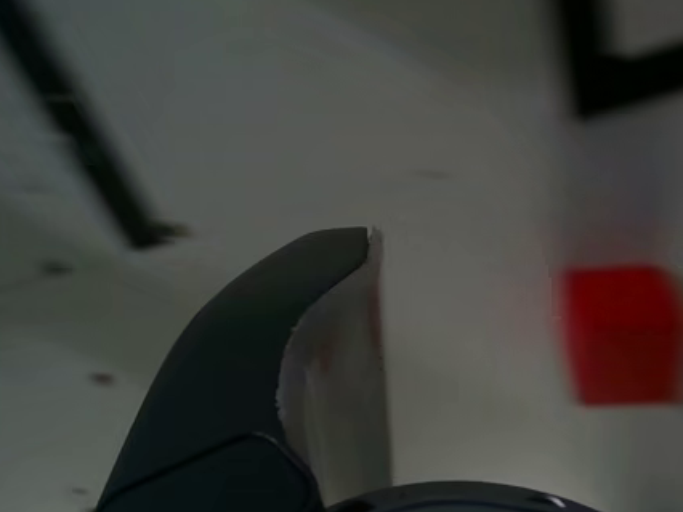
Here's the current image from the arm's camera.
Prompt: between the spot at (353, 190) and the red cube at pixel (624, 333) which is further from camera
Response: spot at (353, 190)

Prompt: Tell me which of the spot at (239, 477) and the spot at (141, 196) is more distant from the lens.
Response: spot at (141, 196)

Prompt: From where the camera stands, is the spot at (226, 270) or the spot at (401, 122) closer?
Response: spot at (401, 122)

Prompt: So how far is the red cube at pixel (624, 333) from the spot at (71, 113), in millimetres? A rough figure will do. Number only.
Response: 222

